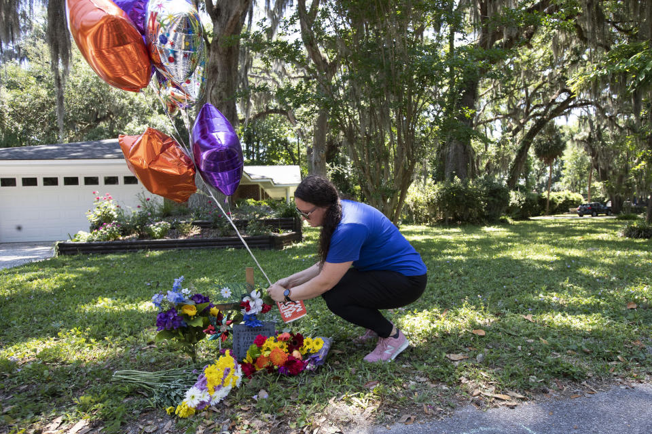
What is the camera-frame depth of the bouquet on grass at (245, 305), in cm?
259.3
